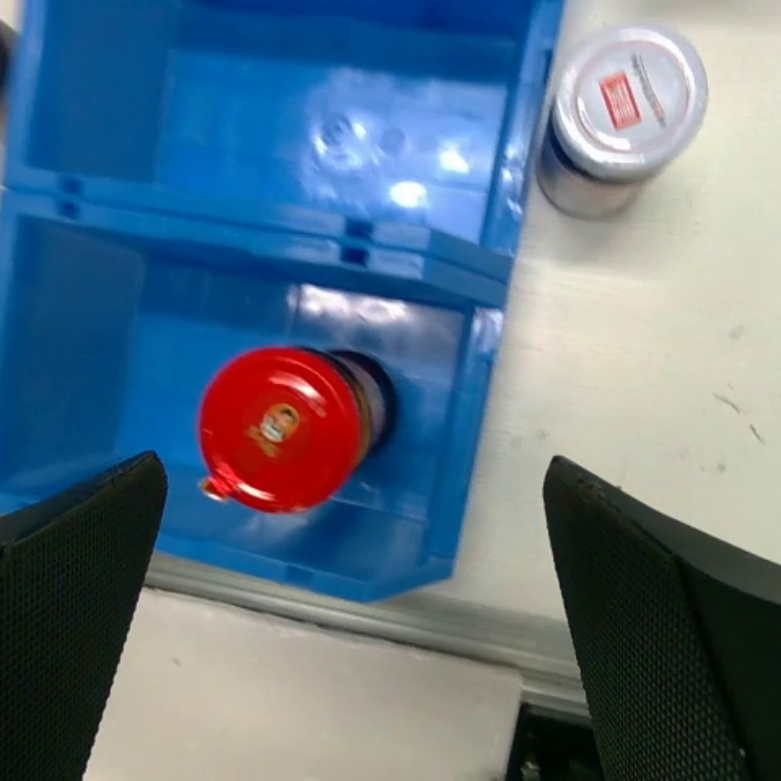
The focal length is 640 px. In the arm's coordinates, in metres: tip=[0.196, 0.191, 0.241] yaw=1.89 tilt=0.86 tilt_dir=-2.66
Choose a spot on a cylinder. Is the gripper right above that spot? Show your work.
Cylinder: at (630, 104)
Where the gripper would land: (439, 411)
Error right in the picture ≈ 0.084 m
Error up in the picture ≈ 0.134 m
Picture right, in the arm's axes = (cos(yaw), sin(yaw)) = (cos(1.89), sin(1.89)) = (-0.314, 0.949)
Picture up, in the arm's axes = (-sin(yaw), cos(yaw)) = (-0.949, -0.314)
Move = error right * picture right + error up * picture up = 0.084 * (-0.314, 0.949) + 0.134 * (-0.949, -0.314) = (-0.154, 0.038) m
Goal = tip + move = (0.196, 0.191) + (-0.154, 0.038) = (0.042, 0.229) m
Length of the move = sqrt((-0.154)^2 + 0.038^2) = 0.159 m
Lined up (within 0.02 m)? 0.159 >= 0.02, so no
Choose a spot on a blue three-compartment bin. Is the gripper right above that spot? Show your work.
Blue three-compartment bin: at (239, 174)
Where the gripper would land: (439, 411)
Error right in the picture ≈ -0.122 m
Error up in the picture ≈ 0.140 m
Picture right, in the arm's axes = (cos(yaw), sin(yaw)) = (cos(1.89), sin(1.89)) = (-0.314, 0.949)
Picture up, in the arm's axes = (-sin(yaw), cos(yaw)) = (-0.949, -0.314)
Move = error right * picture right + error up * picture up = -0.122 * (-0.314, 0.949) + 0.140 * (-0.949, -0.314) = (-0.095, -0.160) m
Goal = tip + move = (0.196, 0.191) + (-0.095, -0.160) = (0.101, 0.031) m
Length of the move = sqrt((-0.095)^2 + (-0.160)^2) = 0.186 m
Lined up (within 0.02 m)? 0.186 >= 0.02, so no
